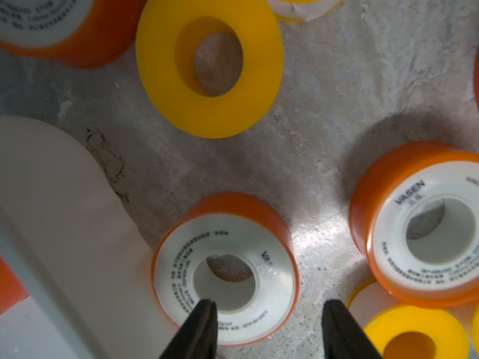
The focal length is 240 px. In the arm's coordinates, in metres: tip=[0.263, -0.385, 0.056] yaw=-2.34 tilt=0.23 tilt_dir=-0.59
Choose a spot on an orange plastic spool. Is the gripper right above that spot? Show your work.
Orange plastic spool: pixel (437, 267)
Going straight down, the gripper lands at: (271, 275)
Gap right in the image ≈ 0.080 m
Gap up in the image ≈ 0.002 m
Image right, in the arm's axes = (cos(yaw), sin(yaw)) = (cos(-2.34), sin(-2.34)) = (-0.696, -0.718)
Image up, in the arm's axes = (-sin(yaw), cos(yaw)) = (0.718, -0.696)
Move = gap right × image right + gap up × image up = 0.080 × (-0.696, -0.718) + 0.002 × (0.718, -0.696) = (-0.054, -0.059) m
Goal = tip + move = (0.263, -0.385) + (-0.054, -0.059) = (0.209, -0.444) m
Length of the move = √((-0.054)² + (-0.059)²) = 0.080 m
Lined up (within 0.02 m)? 0.080 ≥ 0.02, so no
